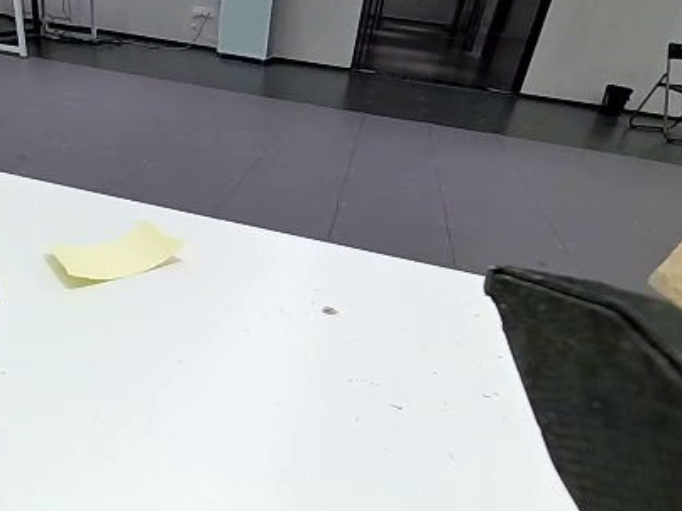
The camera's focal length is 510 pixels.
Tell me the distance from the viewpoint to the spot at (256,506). Around 22.1 centimetres.
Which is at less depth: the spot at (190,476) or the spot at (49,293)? The spot at (190,476).
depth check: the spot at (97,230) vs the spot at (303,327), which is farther The spot at (97,230).
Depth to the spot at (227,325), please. Around 33.2 centimetres.
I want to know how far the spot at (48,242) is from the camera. Around 37.8 centimetres.
